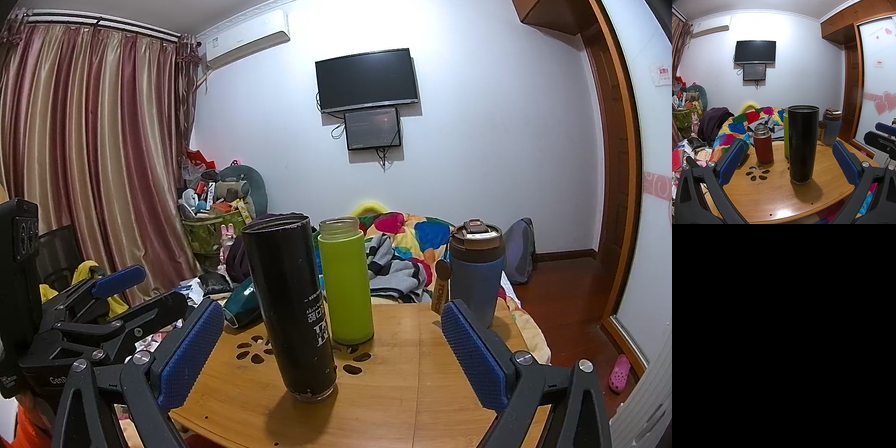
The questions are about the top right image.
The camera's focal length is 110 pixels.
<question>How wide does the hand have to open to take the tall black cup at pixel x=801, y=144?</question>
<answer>The tall black cup at pixel x=801, y=144 is approximately 5.9cm in width.</answer>
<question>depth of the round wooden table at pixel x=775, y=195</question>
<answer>The round wooden table at pixel x=775, y=195 is at a depth of 20.2cm.</answer>
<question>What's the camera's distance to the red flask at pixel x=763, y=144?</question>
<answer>The distance between the lens and the red flask at pixel x=763, y=144 is 30.6cm.</answer>
